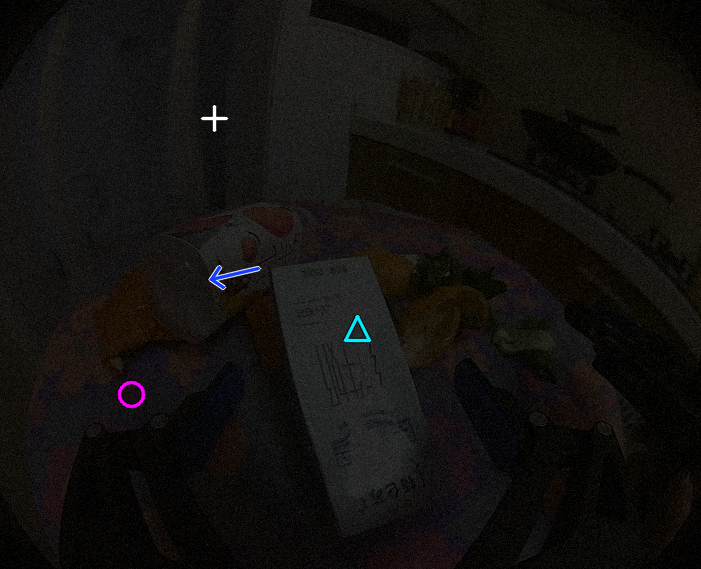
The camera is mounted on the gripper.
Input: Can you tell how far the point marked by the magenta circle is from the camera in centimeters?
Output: 13.2
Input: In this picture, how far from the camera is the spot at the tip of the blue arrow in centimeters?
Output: 13.0
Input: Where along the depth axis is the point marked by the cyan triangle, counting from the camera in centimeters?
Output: 12.5
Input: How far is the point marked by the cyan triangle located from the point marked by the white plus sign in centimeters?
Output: 87.7
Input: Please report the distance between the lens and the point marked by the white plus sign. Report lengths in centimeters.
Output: 64.5
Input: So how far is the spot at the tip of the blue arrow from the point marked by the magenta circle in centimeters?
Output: 11.3
